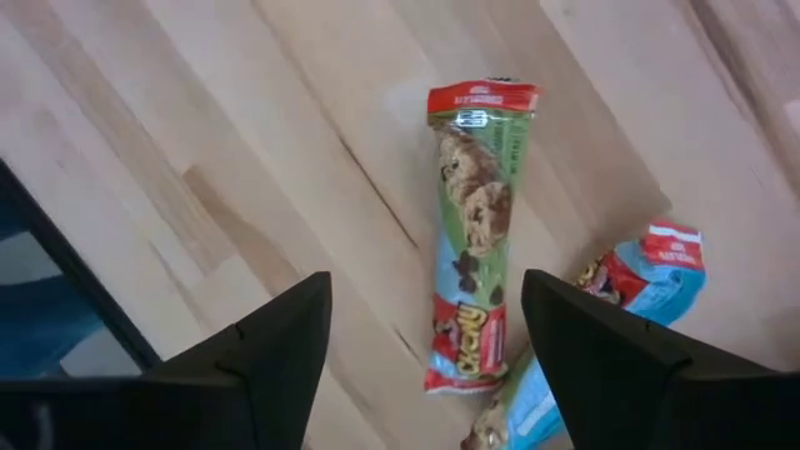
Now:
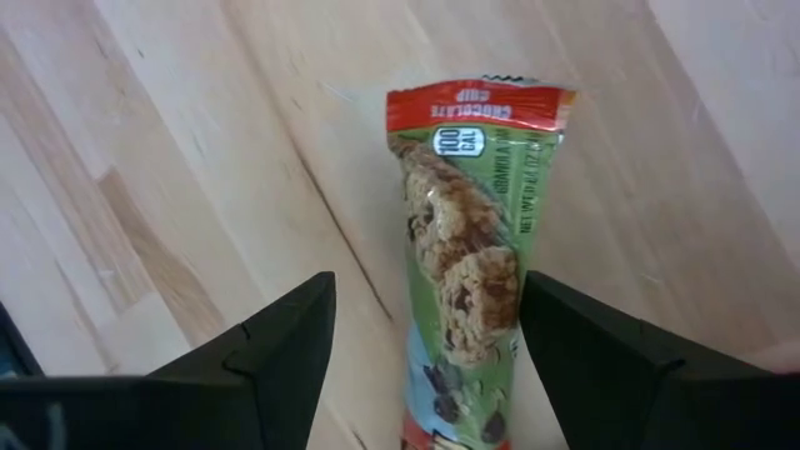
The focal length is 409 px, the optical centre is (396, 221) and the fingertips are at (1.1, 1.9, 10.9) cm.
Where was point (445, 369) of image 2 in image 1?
[467, 259]
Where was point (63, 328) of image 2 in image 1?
[156, 292]
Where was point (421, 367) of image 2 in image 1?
[449, 262]
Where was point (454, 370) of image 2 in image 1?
[472, 259]
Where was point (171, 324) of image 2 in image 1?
[252, 278]
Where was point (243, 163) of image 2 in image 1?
[300, 151]
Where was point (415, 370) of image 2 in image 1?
[444, 267]
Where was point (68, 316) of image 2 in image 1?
[161, 283]
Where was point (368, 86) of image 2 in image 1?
[389, 88]
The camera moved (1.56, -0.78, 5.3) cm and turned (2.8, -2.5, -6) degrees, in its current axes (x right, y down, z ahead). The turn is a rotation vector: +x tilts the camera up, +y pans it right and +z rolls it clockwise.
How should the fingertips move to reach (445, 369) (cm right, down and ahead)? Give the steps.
Same point in image 1: (467, 259)
Lens distortion: small
Corrected for the turn = (467, 259) rotated by (-2.8, 2.5, 6) degrees = (481, 288)
Parallax in y = 288 − 369 = -81 px
Pixels from centre = 288 − 221 = 67 px
Depth = (focal length × move down − pixels from centre × move ahead) ÷ parallax = (409 × (-0.78) − 67 × 5.3) ÷ (-81) = (-319.02 − 355.1) ÷ (-81) = -674.12 ÷ (-81) = 8.3 cm
Right of the camera = (x − centre x) × depth ÷ focal length = (445 − 396) × 8.3 ÷ 409 = 1.0 cm
Down from the camera = (y − centre y) × depth ÷ focal length = (369 − 221) × 8.3 ÷ 409 = 3.0 cm
Offset = (right, down, depth) − fingertips = (1.0, 3.0, 8.3) − (1.1, 1.9, 10.9) = (-0.1, 1.1, -2.6) cm
If I closed now, would that point be between the fingertips? maybe
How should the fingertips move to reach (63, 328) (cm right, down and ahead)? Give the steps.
Same point in image 1: (156, 292)
Lens distortion: small
Corrected for the turn = (156, 292) rotated by (-2.8, 2.5, 6) degrees = (171, 286)
Parallax in x = 171 − 63 = 108 px
Pixels from centre = 171 − 396 = -225 px
Depth = (focal length × move right − pixels from centre × move ahead) ÷ parallax = (409 × 1.56 − (-225) × 5.3) ÷ 108 = (638.04 − (-1192.5)) ÷ 108 = 1830.54 ÷ 108 = 16.9 cm
Right of the camera ≈ -14.0 cm
Down from the camera ≈ 4.5 cm
Offset = (right, down, depth) − fingertips = (-14.0, 4.5, 16.9) − (1.1, 1.9, 10.9) = (-15.1, 2.6, 6.0) cm
If I closed now, would that point be between the fingertips? no
